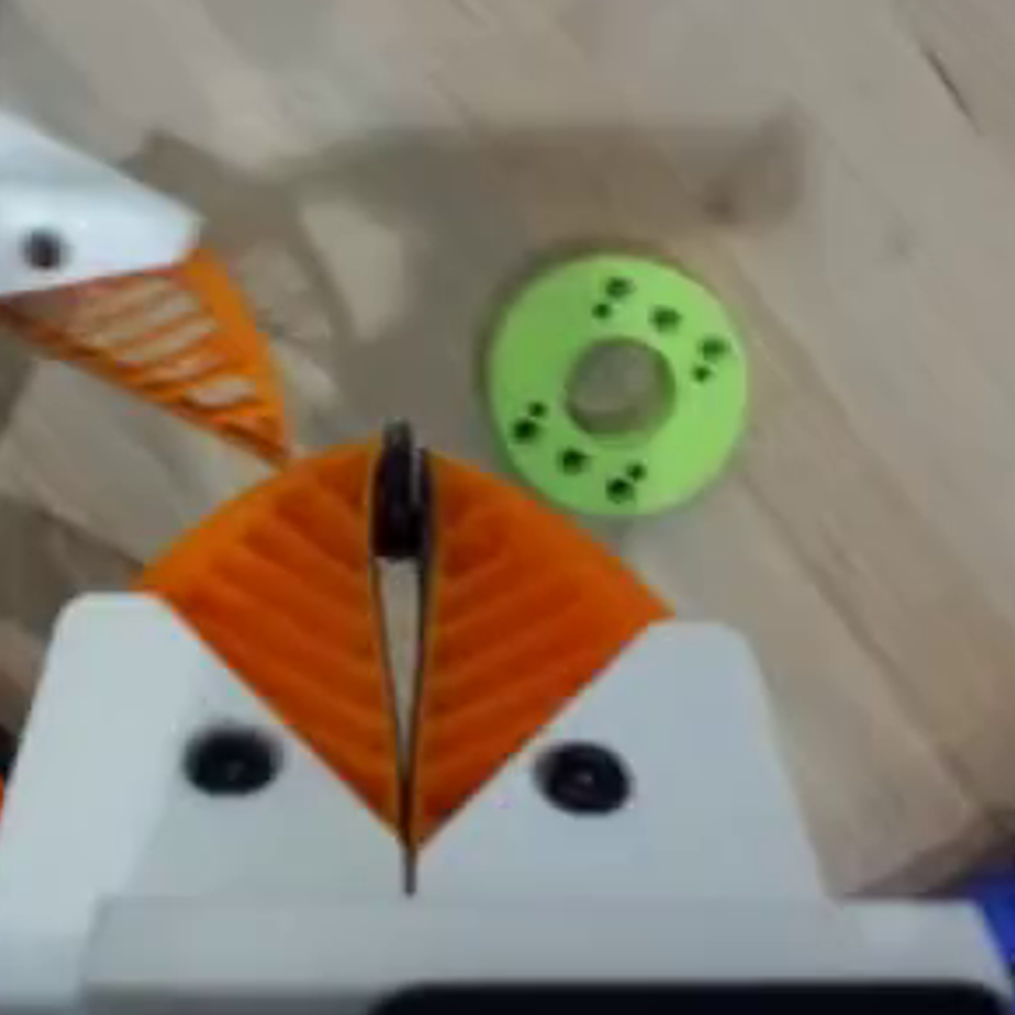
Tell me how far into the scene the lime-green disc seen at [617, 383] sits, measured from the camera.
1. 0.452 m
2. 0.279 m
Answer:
1
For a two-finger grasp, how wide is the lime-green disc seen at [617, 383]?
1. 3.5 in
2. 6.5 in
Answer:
1
